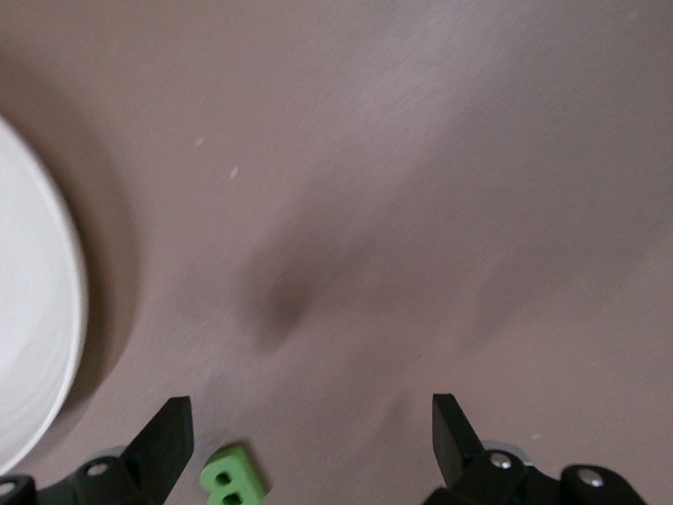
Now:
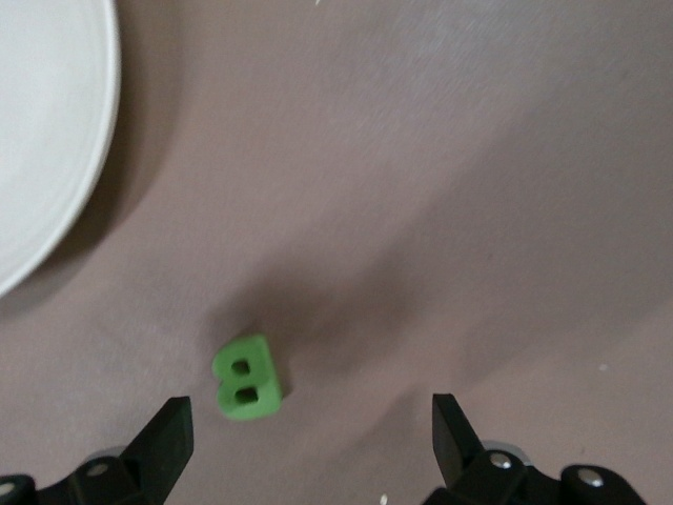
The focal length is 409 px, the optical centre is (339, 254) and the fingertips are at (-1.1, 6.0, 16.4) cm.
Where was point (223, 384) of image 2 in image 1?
[211, 494]
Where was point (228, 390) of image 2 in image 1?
[216, 498]
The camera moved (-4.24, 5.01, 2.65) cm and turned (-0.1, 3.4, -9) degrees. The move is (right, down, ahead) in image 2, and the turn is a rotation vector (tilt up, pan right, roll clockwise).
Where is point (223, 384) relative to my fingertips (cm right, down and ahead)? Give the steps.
Match in image 1: (211, 494)
Lens distortion: small
Corrected for the turn = (211, 494) rotated by (0.1, -3.4, 9) degrees = (147, 473)
Parallax in y = 473 − 384 = 89 px
Pixels from centre = 473 − 254 = 219 px
Depth = (focal length × move down − pixels from centre × move ahead) ÷ parallax = (409 × 5.01 − 219 × 2.65) ÷ 89 = (2049.09 − 580.35) ÷ 89 = 1468.74 ÷ 89 = 16.5 cm
Right of the camera = (x − centre x) × depth ÷ focal length = (223 − 339) × 16.5 ÷ 409 = -4.7 cm
Down from the camera = (y − centre y) × depth ÷ focal length = (384 − 254) × 16.5 ÷ 409 = 5.2 cm
From the fingertips = (right, down, depth) − fingertips = (-4.7, 5.2, 16.5) − (-1.1, 6.0, 16.4) = (-3.6, -0.8, 0.1) cm
Between the fingers? maybe
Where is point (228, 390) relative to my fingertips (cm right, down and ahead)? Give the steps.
Match in image 1: (216, 498)
Lens distortion: small
Corrected for the turn = (216, 498) rotated by (0.1, -3.4, 9) degrees = (151, 478)
Parallax in y = 478 − 390 = 88 px
Pixels from centre = 478 − 254 = 224 px
Depth = (focal length × move down − pixels from centre × move ahead) ÷ parallax = (409 × 5.01 − 224 × 2.65) ÷ 88 = (2049.09 − 593.6) ÷ 88 = 1455.49 ÷ 88 = 16.5 cm
Right of the camera = (x − centre x) × depth ÷ focal length = (228 − 339) × 16.5 ÷ 409 = -4.5 cm
Down from the camera = (y − centre y) × depth ÷ focal length = (390 − 254) × 16.5 ÷ 409 = 5.5 cm
From the fingertips = (right, down, depth) − fingertips = (-4.5, 5.5, 16.5) − (-1.1, 6.0, 16.4) = (-3.4, -0.5, 0.1) cm
Between the fingers? maybe
